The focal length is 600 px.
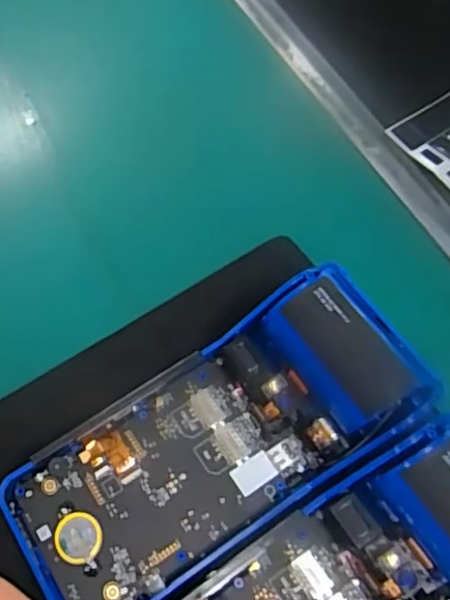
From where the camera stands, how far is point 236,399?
0.305 meters

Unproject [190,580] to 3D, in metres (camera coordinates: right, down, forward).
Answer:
(-0.017, 0.117, 0.264)

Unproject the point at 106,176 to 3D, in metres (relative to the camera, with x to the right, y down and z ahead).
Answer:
(-0.118, -0.122, 0.577)

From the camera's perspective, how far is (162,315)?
331mm

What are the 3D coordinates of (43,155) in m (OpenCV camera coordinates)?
(-0.183, -0.145, 0.575)

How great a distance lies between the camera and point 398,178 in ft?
1.311

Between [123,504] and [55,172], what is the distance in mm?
391

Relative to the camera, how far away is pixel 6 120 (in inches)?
21.81

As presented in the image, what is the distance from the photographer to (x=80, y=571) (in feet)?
0.871

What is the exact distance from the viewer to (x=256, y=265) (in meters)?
0.350

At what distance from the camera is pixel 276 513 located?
0.281 metres

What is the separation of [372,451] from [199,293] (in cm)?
11.8

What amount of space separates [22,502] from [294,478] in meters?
0.126

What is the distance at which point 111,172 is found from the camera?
57.7cm

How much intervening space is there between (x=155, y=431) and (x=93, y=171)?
354 millimetres

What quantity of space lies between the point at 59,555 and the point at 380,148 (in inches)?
11.93

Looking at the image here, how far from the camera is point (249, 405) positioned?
0.306 meters
